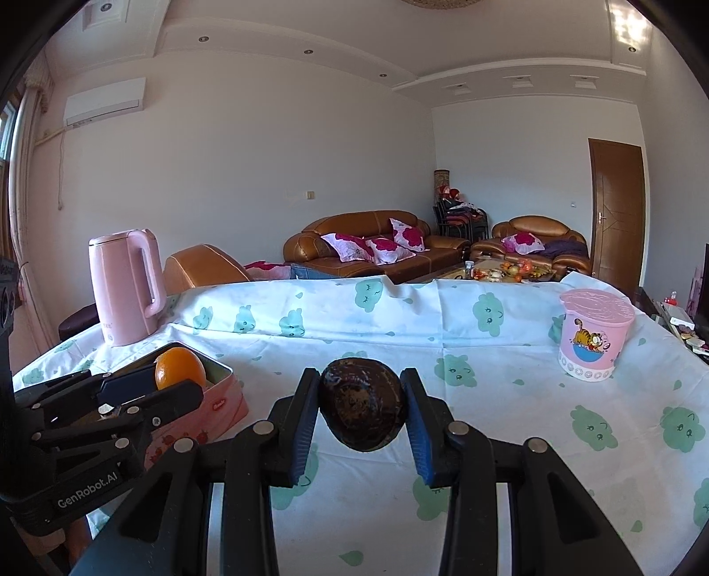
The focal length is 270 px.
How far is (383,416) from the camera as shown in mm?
97

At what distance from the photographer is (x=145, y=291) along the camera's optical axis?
419mm

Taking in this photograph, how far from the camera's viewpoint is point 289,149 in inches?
94.31

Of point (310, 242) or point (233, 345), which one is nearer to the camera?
point (233, 345)

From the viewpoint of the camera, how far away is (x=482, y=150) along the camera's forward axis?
11.125 feet

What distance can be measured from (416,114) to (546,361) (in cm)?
455.1

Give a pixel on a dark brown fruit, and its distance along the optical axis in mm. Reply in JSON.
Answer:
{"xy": [361, 410], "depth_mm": 99}

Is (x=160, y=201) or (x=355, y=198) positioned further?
(x=355, y=198)

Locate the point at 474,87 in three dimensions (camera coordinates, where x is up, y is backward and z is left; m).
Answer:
(3.143, -2.697, -1.681)

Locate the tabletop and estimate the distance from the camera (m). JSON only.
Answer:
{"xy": [487, 390], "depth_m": 0.249}

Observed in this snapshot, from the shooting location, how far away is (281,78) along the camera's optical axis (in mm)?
2077

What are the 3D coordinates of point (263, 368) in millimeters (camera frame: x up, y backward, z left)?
(-79, -319, 118)

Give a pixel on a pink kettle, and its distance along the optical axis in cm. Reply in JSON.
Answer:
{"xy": [126, 285], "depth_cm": 37.6}

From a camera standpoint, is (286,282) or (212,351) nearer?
(212,351)

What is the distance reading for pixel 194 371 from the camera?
14.2 centimetres

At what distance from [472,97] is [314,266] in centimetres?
373.6

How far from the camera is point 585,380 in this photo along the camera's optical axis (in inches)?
8.84

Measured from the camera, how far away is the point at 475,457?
62 mm

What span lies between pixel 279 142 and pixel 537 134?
3494 millimetres

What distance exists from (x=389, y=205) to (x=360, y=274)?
1.818 m
